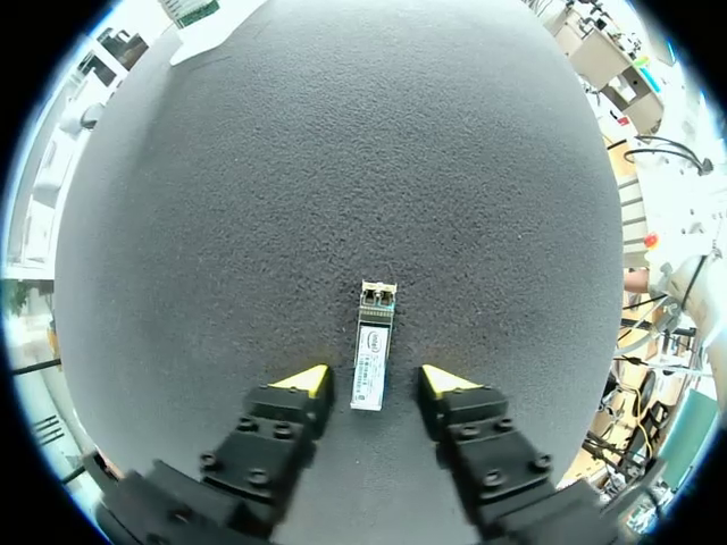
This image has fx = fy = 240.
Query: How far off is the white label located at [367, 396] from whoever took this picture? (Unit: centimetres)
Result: It's 9.5 cm away.
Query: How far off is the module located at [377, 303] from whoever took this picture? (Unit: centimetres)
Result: It's 9.7 cm away.
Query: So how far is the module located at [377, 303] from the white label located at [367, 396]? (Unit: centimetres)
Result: approx 4.2 cm
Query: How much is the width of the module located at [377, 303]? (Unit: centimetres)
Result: My estimate is 1.3 cm.
